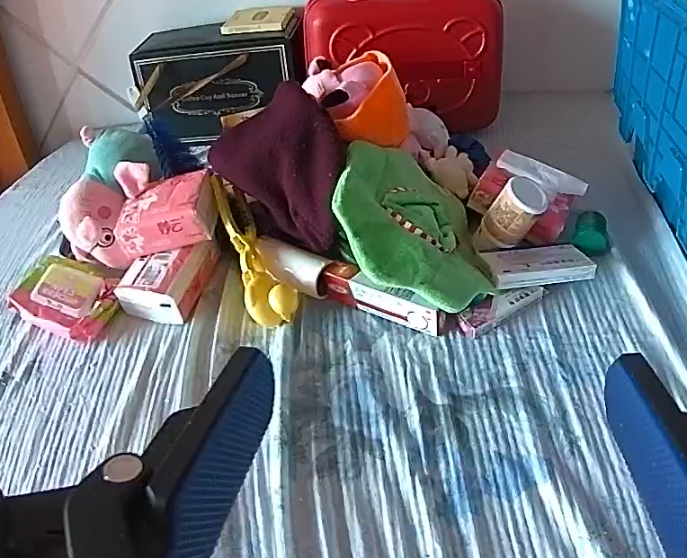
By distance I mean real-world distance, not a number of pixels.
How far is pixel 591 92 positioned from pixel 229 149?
27.80 inches

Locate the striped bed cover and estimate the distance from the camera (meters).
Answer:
[402, 503], 0.431 meters

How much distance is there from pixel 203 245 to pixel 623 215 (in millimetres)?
525

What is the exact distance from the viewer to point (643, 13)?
518 mm

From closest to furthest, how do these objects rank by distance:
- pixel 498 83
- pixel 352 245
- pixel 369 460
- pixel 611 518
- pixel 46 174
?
pixel 611 518 < pixel 369 460 < pixel 352 245 < pixel 498 83 < pixel 46 174

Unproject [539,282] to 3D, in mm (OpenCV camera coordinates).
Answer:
(205, 6, 554)

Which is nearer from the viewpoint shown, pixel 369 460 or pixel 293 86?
pixel 369 460

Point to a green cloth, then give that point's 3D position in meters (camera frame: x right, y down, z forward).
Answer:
(408,234), at (0.064, -0.043, 0.539)

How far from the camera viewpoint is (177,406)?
52.8cm

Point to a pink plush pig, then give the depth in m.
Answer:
(100, 208), 0.640 m

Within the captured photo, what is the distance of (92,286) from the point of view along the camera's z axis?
2.004 ft

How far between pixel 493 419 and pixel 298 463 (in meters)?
0.178

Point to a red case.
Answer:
(405,55)

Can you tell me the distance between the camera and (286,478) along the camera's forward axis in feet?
1.512

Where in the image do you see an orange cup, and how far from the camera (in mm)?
(378, 99), 591 mm

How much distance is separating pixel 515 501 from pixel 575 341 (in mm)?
192

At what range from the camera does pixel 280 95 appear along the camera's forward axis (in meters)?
0.586

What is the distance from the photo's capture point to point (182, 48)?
78.9 cm

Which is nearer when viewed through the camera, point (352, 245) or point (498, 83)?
point (352, 245)

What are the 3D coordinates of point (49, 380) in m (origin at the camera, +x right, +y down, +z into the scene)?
(-0.338, 0.122, 0.563)

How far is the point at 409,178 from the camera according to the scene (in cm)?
61.0

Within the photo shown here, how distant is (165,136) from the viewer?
2.500 feet

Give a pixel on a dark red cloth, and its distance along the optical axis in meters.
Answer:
(283,160), 0.569 meters
